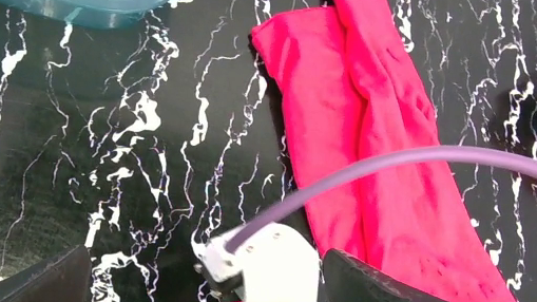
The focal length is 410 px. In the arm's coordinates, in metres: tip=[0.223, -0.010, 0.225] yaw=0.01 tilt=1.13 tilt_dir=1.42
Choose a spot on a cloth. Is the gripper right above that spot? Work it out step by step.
Cloth: pixel (356, 104)
Spot straight below the gripper: (128, 287)
Offset right in the picture ≈ 0.235 m
Offset up in the picture ≈ 0.204 m
Picture right, in the arm's axes = (cos(yaw), sin(yaw)) = (cos(0.01), sin(0.01)) = (1.000, 0.010)
Picture up, in the arm's axes = (-sin(yaw), cos(yaw)) = (-0.010, 1.000)
Move = offset right × picture right + offset up × picture up = 0.235 × (1.000, 0.010) + 0.204 × (-0.010, 1.000) = (0.233, 0.206) m
Goal = tip + move = (0.223, -0.010) + (0.233, 0.206) = (0.456, 0.196) m
Distance to move = √(0.233² + 0.206²) = 0.311 m
Lined up (within 0.02 m)? 0.311 ≥ 0.02, so no
